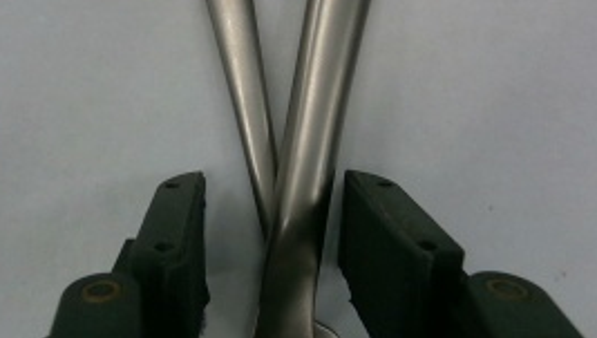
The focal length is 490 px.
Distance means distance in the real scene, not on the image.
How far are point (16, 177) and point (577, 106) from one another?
127 mm

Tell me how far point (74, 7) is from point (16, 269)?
0.060m

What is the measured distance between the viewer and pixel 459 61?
0.113 m

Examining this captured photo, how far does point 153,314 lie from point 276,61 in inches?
2.46

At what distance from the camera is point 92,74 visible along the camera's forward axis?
0.337ft

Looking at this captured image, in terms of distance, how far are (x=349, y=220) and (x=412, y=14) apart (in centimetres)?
5.0

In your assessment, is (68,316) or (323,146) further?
(323,146)

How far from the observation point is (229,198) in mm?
108

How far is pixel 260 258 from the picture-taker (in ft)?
0.363

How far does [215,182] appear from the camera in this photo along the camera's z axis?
10.8cm

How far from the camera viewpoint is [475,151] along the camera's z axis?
115 millimetres

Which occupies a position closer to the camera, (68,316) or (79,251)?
(68,316)

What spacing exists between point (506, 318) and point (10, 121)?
10.2 centimetres

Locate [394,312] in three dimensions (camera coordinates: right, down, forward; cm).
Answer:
(1.4, 2.2, 7.7)

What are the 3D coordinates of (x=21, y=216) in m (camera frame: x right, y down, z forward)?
(-0.063, 0.011, 0.102)

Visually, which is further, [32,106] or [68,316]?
[32,106]

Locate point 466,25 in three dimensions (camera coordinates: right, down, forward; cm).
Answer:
(3.6, -3.1, 11.3)

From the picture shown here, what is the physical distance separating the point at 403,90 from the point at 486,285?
5.3 centimetres

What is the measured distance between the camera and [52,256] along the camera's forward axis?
10.4 cm

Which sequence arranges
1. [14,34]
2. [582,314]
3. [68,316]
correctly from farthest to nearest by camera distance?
[582,314], [14,34], [68,316]

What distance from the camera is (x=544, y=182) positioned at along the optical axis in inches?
4.62

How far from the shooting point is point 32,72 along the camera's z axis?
0.101 m

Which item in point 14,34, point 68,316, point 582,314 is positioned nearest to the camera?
point 68,316
